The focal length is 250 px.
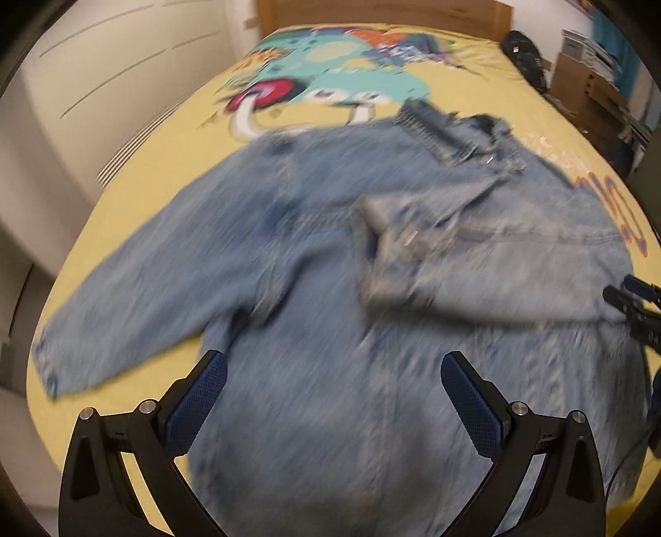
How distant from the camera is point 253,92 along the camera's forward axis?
1.450ft

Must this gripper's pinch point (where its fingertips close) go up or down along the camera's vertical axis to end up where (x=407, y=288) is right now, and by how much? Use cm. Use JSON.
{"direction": "up", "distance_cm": 2.8}

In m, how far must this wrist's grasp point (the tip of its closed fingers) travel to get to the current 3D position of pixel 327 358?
0.039

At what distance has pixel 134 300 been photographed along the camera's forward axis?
0.196m

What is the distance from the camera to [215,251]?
7.95 inches

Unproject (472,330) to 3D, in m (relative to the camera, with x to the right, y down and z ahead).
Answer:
(0.104, 0.038, 0.164)

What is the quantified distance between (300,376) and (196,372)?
86 mm

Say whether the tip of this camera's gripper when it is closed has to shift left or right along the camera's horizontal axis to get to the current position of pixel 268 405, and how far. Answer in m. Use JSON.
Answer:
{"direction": "left", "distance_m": 0.041}

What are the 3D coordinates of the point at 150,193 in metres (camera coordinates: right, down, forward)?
(-0.259, -0.122, 0.286)

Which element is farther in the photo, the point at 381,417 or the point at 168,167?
the point at 168,167

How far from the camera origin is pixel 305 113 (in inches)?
13.51

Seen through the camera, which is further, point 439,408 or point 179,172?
point 179,172

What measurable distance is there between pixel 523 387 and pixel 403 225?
6.18 inches

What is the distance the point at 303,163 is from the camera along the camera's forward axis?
9.73 inches

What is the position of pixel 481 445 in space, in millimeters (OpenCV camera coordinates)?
(51, 57, 61)

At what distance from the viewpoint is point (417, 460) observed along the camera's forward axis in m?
0.125

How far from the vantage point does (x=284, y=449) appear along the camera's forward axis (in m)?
0.136

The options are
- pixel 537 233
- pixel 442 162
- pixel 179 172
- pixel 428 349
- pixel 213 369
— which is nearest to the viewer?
pixel 213 369

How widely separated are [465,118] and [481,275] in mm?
305

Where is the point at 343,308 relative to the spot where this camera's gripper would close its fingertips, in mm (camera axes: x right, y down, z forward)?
(9, -14, 48)

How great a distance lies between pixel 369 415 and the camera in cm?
14.3

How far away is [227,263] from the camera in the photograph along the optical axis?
0.632ft

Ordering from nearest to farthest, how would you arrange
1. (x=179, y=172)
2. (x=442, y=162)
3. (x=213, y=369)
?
(x=213, y=369) < (x=442, y=162) < (x=179, y=172)

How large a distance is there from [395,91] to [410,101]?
0.521 feet

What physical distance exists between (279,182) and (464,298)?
193mm

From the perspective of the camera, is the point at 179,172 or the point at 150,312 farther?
the point at 179,172

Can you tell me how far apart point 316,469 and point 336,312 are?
0.361 feet
